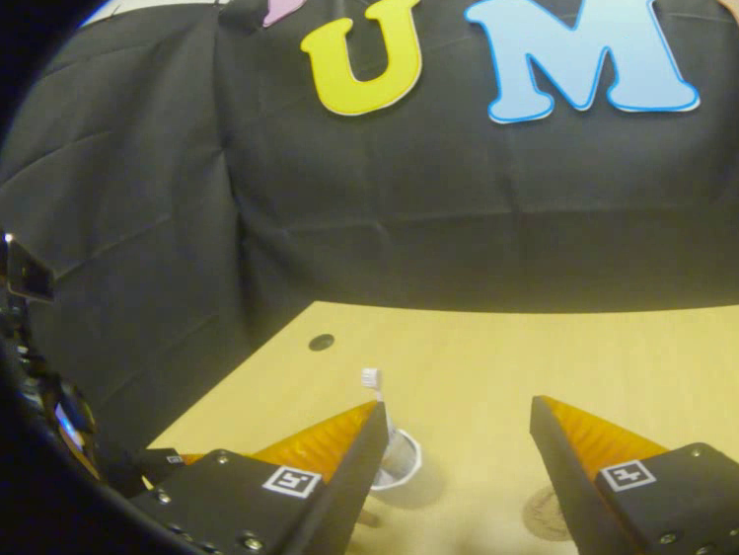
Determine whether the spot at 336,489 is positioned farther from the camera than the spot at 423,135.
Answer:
nope
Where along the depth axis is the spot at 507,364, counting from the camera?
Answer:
The depth of the spot at 507,364 is 40.9 centimetres.
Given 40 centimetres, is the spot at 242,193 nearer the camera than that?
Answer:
nope
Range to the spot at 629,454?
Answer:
By my estimate, the spot at 629,454 is 6.6 centimetres from the camera.
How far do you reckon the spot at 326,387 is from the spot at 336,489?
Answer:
The spot at 336,489 lies at a distance from the spot at 326,387 of about 41.8 centimetres.
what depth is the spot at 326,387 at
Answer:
The spot at 326,387 is at a depth of 47.8 centimetres.
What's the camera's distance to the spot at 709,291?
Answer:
The scene depth at the spot at 709,291 is 32.8 centimetres.
